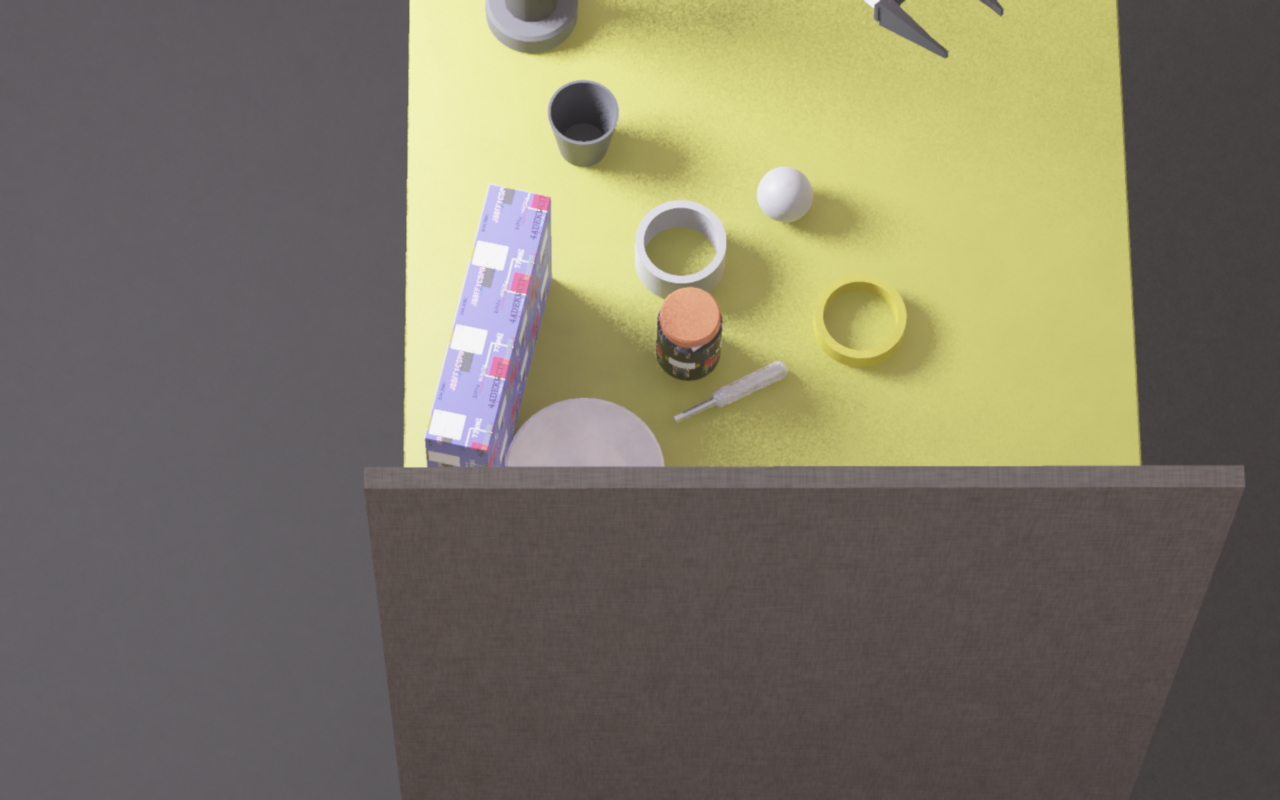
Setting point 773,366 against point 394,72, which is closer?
point 773,366

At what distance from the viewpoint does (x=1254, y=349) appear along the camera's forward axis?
565.4cm

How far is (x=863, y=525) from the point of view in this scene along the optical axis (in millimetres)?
4026

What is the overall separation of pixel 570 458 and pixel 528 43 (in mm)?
454

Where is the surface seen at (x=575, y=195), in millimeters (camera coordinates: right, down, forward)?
(-66, -209, 4690)

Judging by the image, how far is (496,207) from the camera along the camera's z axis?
14.660 feet

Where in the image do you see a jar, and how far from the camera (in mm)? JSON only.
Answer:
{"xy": [689, 334], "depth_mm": 4526}

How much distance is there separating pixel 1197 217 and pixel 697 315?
1356 mm

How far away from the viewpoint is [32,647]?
18.004 ft

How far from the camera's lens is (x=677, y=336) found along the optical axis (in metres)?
4.525

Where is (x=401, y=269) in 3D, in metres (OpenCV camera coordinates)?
(-0.296, -0.162, 5.681)

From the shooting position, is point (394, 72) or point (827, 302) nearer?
point (827, 302)

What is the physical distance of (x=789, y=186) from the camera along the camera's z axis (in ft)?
15.207

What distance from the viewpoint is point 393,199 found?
18.757 feet

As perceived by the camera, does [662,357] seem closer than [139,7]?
Yes

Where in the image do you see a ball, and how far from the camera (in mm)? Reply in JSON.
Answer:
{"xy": [785, 194], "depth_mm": 4634}

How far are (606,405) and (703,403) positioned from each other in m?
0.098

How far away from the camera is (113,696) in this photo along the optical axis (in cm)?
546.6

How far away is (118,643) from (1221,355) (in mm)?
1396
